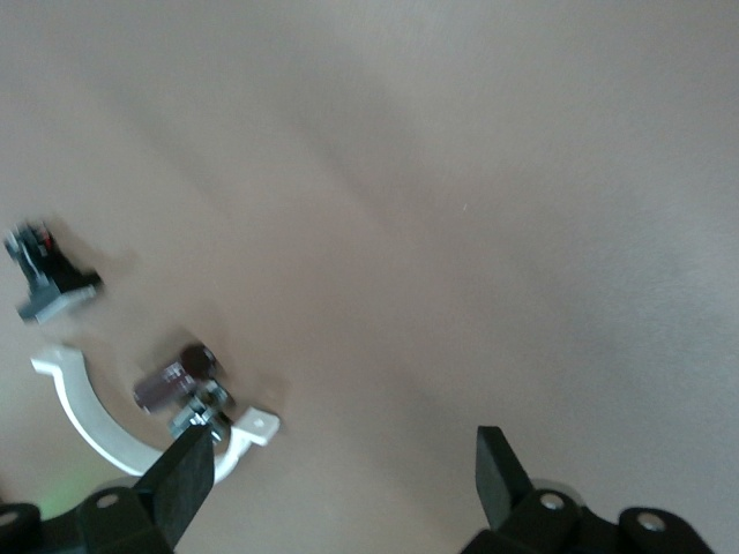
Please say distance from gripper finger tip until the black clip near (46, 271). Approximately 10.8 inches.
